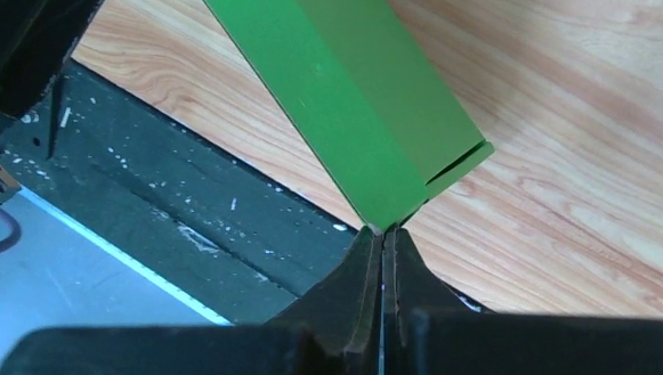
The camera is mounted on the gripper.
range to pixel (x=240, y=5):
14.6 centimeters
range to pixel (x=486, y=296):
25.8 centimeters
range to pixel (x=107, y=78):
31.6 centimeters
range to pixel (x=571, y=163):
21.3 centimeters
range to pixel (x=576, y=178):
21.4 centimeters
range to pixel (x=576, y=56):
19.5 centimeters
